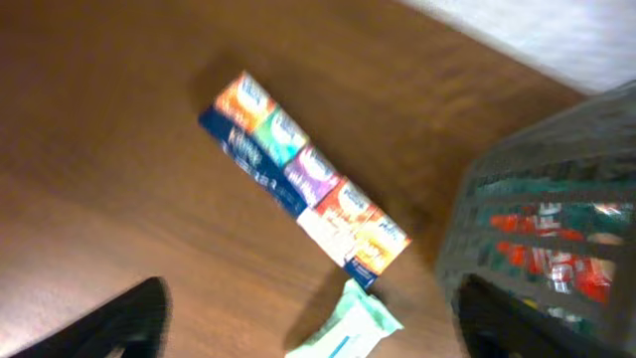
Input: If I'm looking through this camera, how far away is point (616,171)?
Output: 19.2 cm
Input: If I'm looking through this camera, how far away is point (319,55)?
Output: 41.9 cm
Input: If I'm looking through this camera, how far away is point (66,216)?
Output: 37.3 cm
